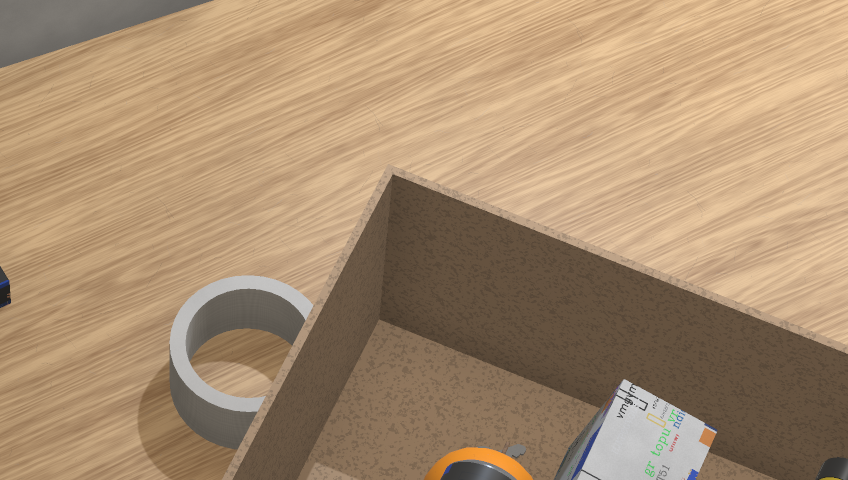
> How far away does the spot at (813, 424) sit from the point where this was shot in metres?
2.19 metres
> How far away does the spot at (195, 407) sit from the point where this was shot in metres?
2.23 metres
> How far away does the spot at (5, 185) sit from the point where this was shot in metres?
2.34 metres
> How far away does the spot at (337, 129) sit from the point where this was shot in metres?
2.38 metres
> How far away does the spot at (548, 313) sit from the point where this was shot in metres?
2.21 metres
> How far away does the spot at (597, 278) sit from the point where this was shot in metres?
2.16 metres
> Along the viewing direction, how far away is the spot at (393, 299) in metres?
2.28 metres
